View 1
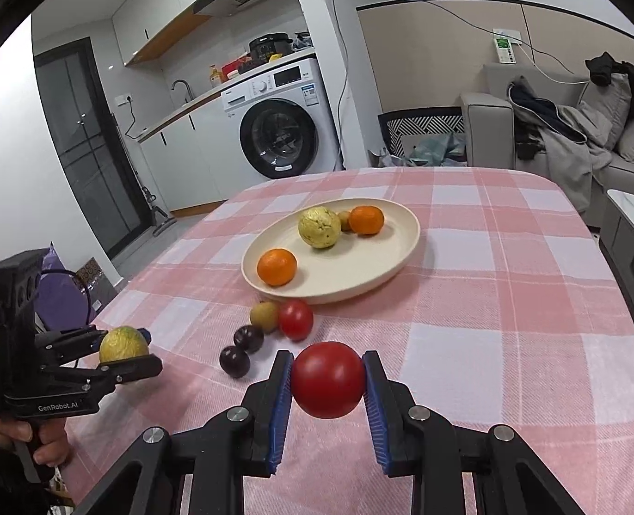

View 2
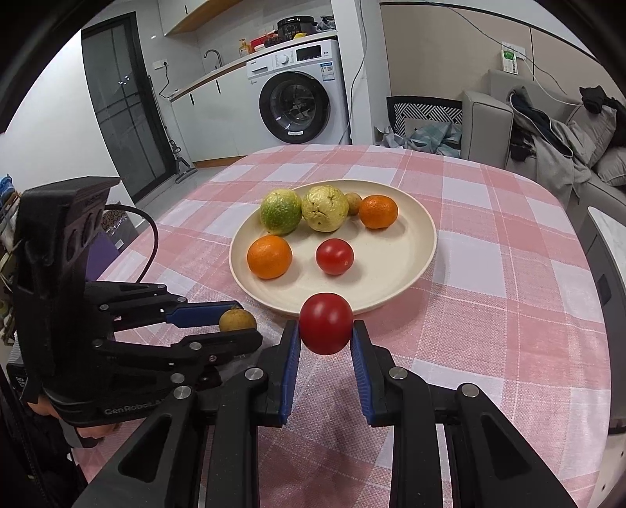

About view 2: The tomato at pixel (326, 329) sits 4.3 inches from the camera.
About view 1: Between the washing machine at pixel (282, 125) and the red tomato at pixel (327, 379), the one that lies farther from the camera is the washing machine.
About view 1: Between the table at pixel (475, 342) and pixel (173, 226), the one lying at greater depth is pixel (173, 226).
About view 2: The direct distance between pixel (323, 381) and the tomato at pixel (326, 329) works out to 2.4 inches.
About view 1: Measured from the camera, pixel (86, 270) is 47.9 inches away.
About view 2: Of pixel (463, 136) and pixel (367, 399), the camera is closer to pixel (367, 399).
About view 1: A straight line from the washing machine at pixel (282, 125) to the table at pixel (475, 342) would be 66.0 inches long.
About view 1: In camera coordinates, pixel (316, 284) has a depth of 11.0 inches.
